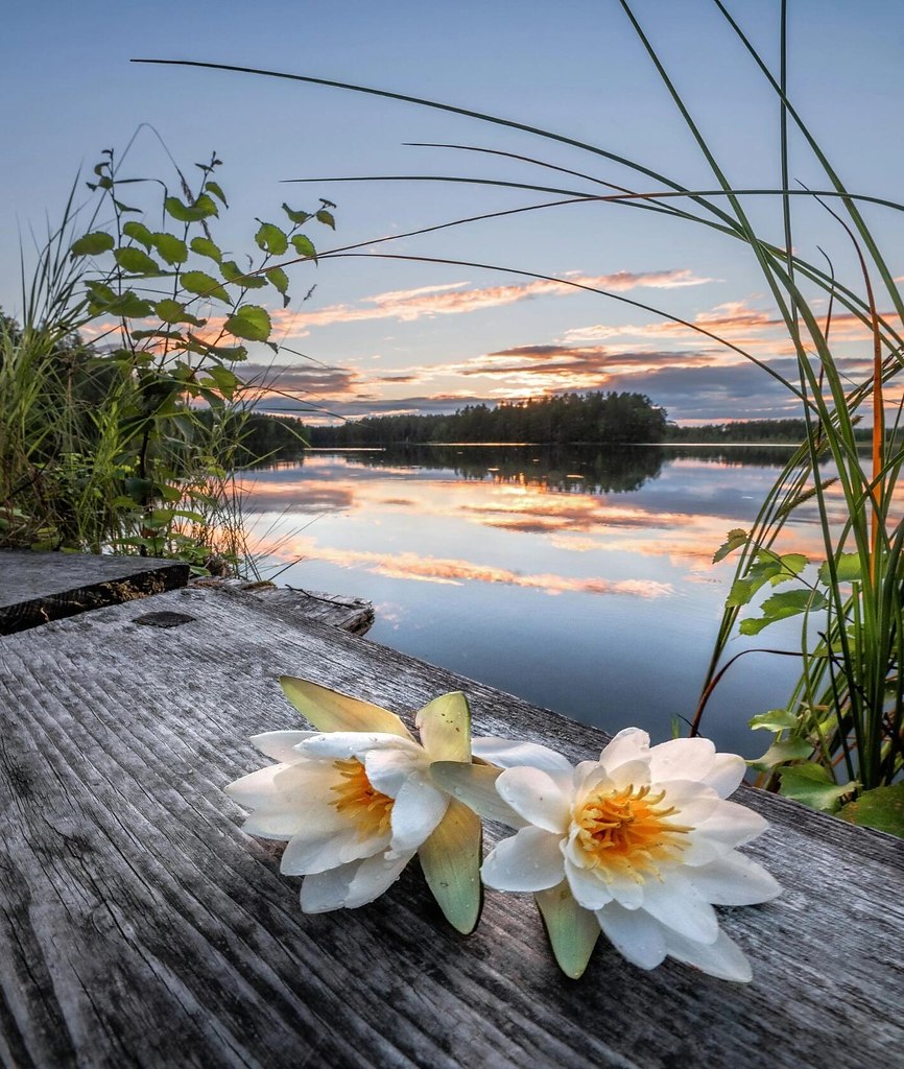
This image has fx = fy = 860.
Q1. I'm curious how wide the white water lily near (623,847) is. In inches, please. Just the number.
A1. 4.7

